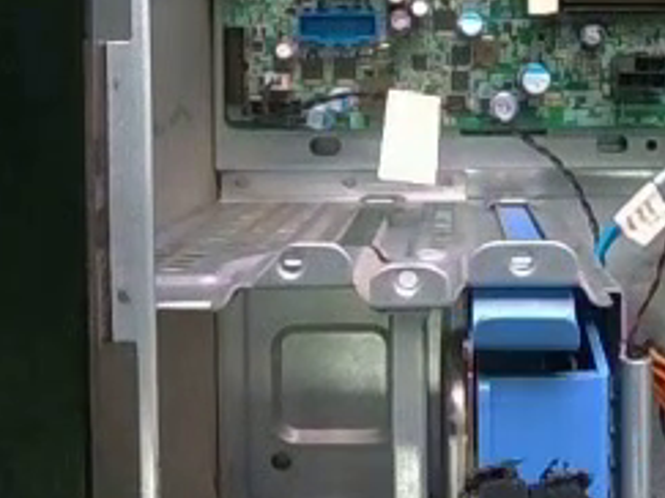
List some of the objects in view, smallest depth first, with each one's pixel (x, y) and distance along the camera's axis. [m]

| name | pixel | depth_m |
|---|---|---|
| blue plastic latch | [502, 318] | 0.164 |
| silver metal panel | [392, 253] | 0.182 |

